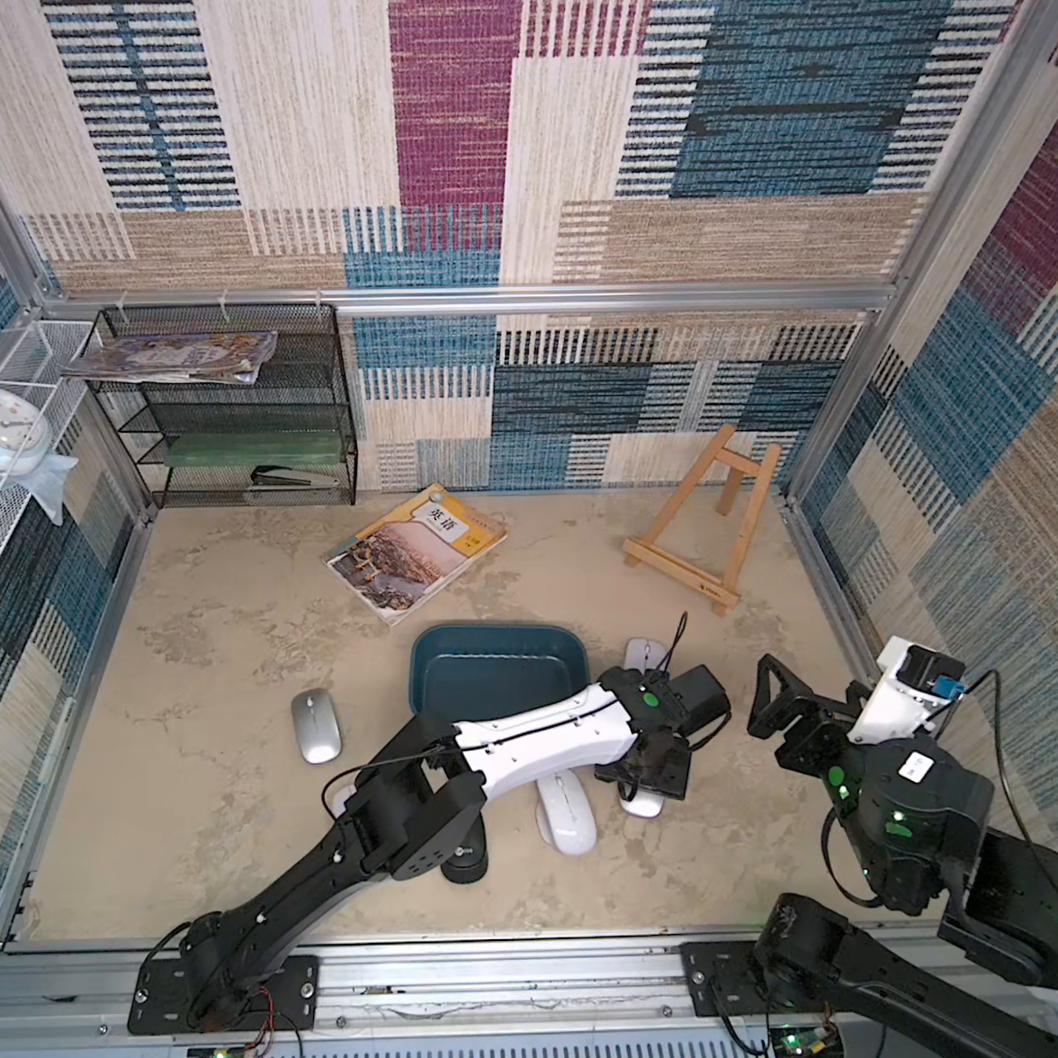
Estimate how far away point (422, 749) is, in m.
0.569
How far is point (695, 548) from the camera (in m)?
1.154
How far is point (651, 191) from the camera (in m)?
0.862
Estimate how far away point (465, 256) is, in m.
0.924
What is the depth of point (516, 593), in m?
1.098
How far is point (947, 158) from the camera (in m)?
0.835
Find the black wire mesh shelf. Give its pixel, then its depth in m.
(283, 436), 1.138 m
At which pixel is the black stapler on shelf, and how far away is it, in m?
(264, 474), 1.115 m
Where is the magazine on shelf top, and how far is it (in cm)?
(230, 355), 88.7 cm
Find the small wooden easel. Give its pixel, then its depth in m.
(665, 563), 1.065 m
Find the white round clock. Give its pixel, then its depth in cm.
(6, 431), 76.6 cm
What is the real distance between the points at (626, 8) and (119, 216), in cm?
63.6
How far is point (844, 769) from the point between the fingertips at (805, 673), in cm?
12.4
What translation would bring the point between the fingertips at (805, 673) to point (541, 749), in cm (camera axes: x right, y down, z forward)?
-25.7, 6.0, -4.5
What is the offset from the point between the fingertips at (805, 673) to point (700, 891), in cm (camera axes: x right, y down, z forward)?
-3.7, 28.8, 16.7
